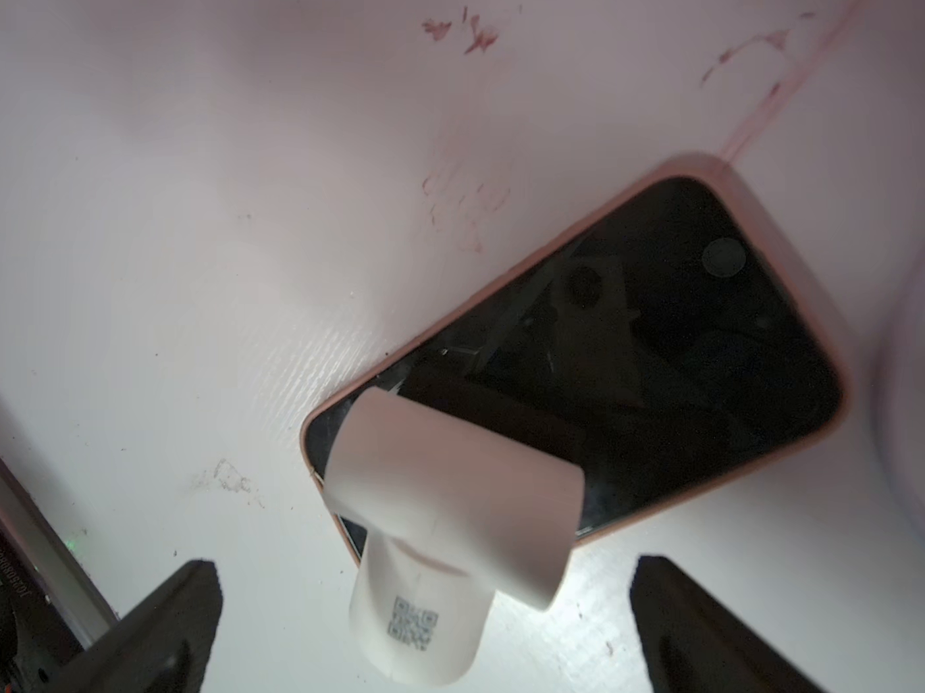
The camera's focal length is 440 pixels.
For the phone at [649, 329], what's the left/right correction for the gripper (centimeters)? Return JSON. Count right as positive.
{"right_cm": 6.2}
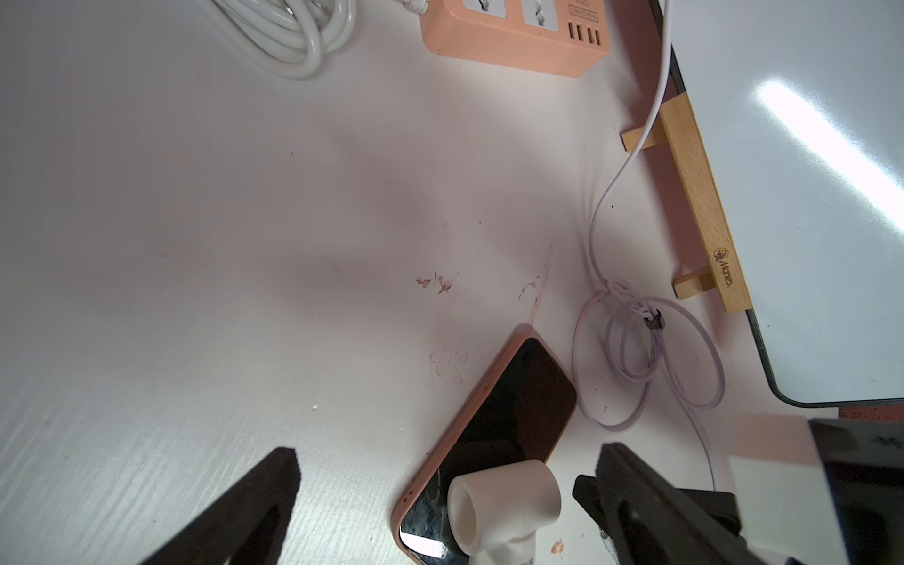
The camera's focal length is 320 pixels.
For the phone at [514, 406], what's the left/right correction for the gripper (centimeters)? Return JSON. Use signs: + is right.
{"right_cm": 4.6}
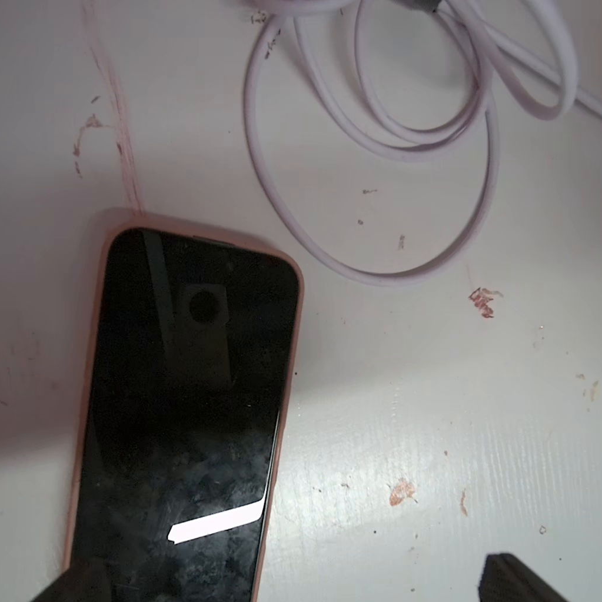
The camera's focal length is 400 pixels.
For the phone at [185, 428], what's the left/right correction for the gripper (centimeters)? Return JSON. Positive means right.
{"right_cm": -4.2}
